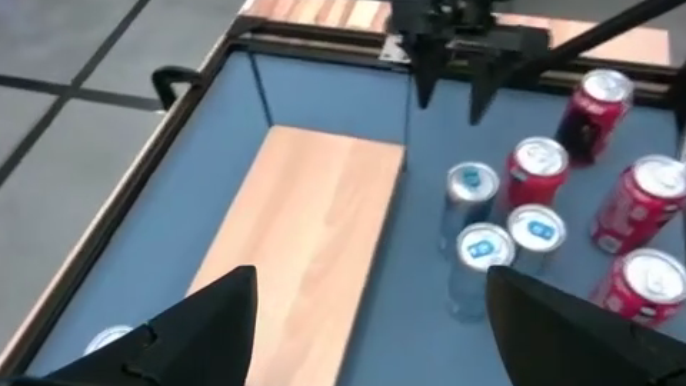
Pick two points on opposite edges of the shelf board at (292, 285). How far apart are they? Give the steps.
Actual size ~ 19.4 cm
Edges: (203, 259), (358, 305)
Size in the image = sqrt((358 - 203)**2 + (305 - 259)**2) = 162 px
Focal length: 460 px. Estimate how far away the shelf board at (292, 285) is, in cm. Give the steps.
Distance from the camera = focal length * actual size / size in the image = 460 * 19.4 / 162 = 55.1 cm
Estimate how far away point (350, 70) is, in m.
0.79
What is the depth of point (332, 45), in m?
0.82
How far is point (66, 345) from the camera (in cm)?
56.0
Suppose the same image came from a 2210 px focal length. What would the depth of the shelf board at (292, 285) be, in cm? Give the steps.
Distance from the camera = focal length * actual size / size in the image = 2210 * 19.4 / 162 = 264.7 cm
